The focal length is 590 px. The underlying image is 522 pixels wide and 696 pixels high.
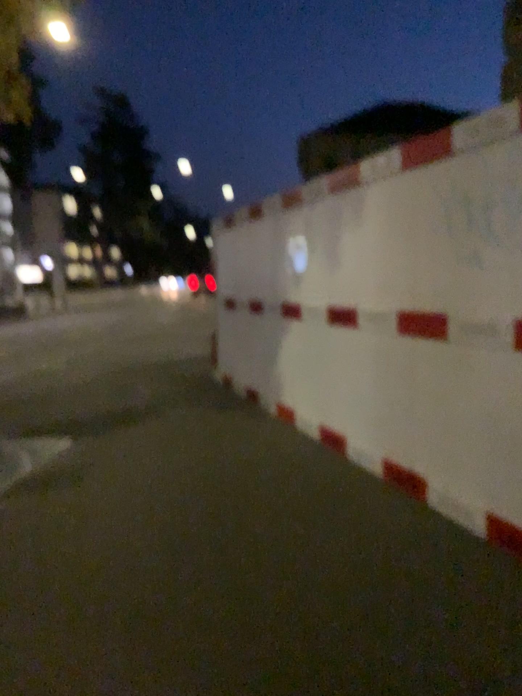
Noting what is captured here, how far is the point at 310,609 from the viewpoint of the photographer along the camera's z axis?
241 cm

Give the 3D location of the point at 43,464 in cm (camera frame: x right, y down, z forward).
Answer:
(-163, 94, 447)

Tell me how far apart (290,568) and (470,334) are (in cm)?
148

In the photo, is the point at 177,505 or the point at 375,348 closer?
the point at 177,505

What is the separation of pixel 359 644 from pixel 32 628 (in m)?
1.26

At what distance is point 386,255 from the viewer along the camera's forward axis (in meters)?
3.82

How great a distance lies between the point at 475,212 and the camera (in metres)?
2.99

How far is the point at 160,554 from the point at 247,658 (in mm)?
932

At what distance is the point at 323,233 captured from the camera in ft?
15.5

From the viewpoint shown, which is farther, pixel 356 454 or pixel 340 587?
pixel 356 454

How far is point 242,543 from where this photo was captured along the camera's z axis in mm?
3021

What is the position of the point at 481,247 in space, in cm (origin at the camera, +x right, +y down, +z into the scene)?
(111, -46, 296)

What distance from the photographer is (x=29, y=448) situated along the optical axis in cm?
496

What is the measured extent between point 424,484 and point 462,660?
4.81ft

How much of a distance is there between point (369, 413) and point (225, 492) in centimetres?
112

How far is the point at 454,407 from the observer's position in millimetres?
3211

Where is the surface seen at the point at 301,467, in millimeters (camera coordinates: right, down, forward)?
(304, 924, 4297)

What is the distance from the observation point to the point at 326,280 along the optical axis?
4668mm

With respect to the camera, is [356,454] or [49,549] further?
[356,454]

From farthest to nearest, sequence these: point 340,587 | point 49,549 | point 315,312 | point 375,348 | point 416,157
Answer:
point 315,312 > point 375,348 > point 416,157 > point 49,549 > point 340,587

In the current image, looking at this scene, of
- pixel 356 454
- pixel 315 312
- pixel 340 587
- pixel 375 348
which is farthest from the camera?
pixel 315 312

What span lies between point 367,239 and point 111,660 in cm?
295

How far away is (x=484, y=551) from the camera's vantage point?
2906 mm
